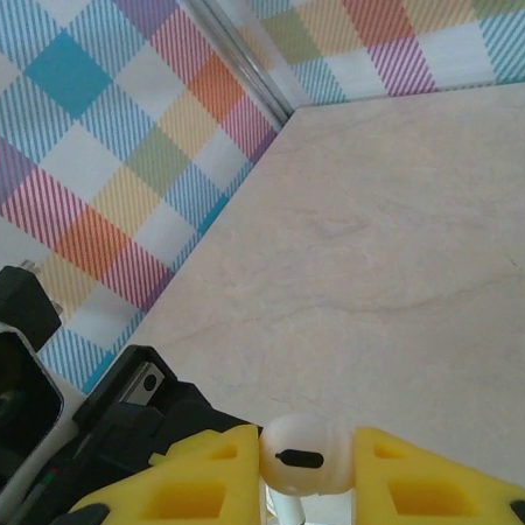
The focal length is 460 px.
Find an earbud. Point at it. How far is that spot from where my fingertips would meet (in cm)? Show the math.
Where the fingertips would meet: pixel (307, 454), depth ≈ 9.3 cm
Earbud: pixel (303, 448), depth ≈ 8.3 cm
Forward = object depth − fingertip depth = 8.3 − 9.3 = -1.0 cm
Right of the fingertips ≈ -0.1 cm
Down from the fingertips ≈ -0.5 cm
Distance = √(forward² + right² + down²) = √((-1.0)² + (-0.1)² + (-0.5)²) = 1.1 cm
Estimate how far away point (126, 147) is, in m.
0.73
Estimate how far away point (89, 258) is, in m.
0.72
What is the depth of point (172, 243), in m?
0.81
